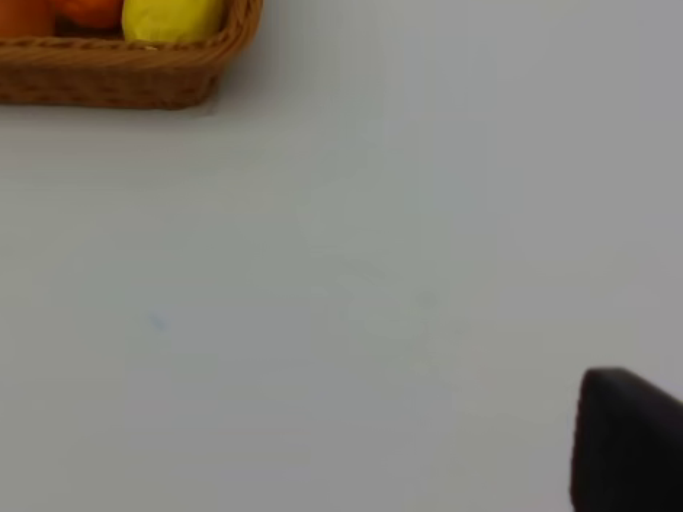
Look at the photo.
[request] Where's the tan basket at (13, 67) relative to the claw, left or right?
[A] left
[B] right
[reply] A
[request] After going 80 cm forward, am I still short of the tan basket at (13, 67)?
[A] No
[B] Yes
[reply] A
